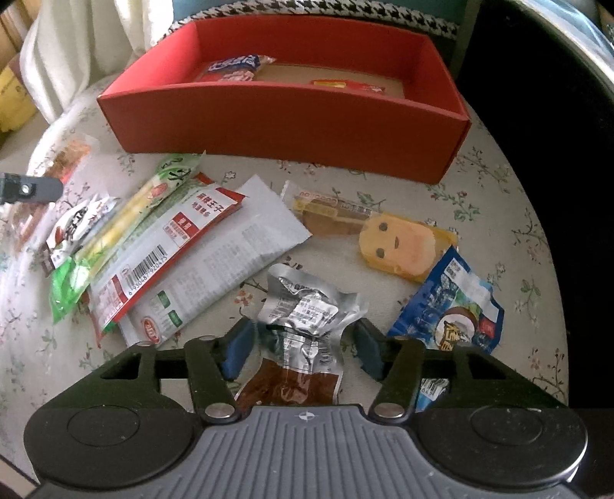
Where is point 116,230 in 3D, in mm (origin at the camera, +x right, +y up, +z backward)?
(-135, 21, -171)

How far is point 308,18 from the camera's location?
9.05 inches

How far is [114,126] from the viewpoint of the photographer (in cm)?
18.7

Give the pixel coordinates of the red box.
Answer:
(284, 119)

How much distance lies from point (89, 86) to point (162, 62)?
0.735ft

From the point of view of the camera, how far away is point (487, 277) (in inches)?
6.83

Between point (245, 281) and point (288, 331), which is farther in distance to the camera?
point (245, 281)

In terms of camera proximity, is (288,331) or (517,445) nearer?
(517,445)

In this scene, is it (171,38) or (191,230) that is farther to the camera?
(171,38)

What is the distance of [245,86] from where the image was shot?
15.3cm

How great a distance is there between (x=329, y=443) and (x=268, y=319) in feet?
0.29

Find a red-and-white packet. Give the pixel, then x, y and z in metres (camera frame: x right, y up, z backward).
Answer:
(165,250), at (-0.084, 0.006, -0.157)

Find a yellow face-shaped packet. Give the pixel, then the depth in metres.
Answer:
(399, 246), 0.174 metres

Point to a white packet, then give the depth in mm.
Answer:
(230, 253), 166 mm

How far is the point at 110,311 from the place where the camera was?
0.458ft

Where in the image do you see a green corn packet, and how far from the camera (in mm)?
(127, 227), 173 mm

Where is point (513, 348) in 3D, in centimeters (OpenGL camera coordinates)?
(14.3, -6.1, -15.3)

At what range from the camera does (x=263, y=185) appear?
19.0cm

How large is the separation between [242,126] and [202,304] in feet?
0.41

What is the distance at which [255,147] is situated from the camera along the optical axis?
20.3 cm

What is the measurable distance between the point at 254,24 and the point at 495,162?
298 mm

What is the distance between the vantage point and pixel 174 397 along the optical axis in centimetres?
14.6

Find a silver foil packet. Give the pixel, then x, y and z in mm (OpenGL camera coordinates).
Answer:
[307,311], at (0, -24, -132)
